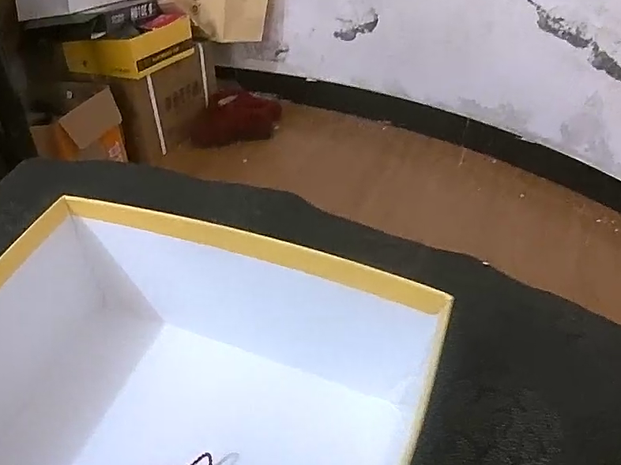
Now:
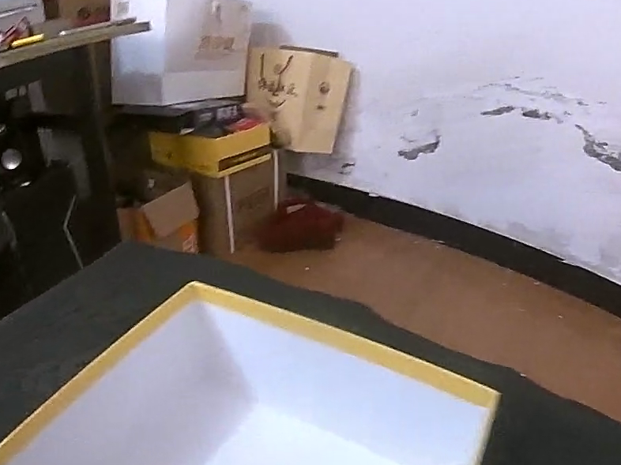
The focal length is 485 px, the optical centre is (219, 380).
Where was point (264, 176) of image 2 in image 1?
[190, 71]
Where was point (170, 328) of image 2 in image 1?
[42, 255]
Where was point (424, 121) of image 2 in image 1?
[360, 0]
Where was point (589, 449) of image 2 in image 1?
[570, 350]
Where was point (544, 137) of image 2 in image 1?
[494, 13]
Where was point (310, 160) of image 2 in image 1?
[239, 50]
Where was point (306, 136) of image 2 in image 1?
[232, 26]
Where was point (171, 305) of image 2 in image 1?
[41, 227]
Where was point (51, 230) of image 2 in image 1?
out of view
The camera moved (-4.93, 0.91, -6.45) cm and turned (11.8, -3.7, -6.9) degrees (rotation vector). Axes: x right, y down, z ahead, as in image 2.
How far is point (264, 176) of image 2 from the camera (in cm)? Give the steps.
Same point in image 1: (190, 71)
Lens distortion: too large to triangulate
Depth by eye ≈ 142.1 cm
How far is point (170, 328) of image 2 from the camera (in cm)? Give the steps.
Same point in image 1: (42, 255)
Lens distortion: too large to triangulate
Depth by eye ≈ 37.1 cm
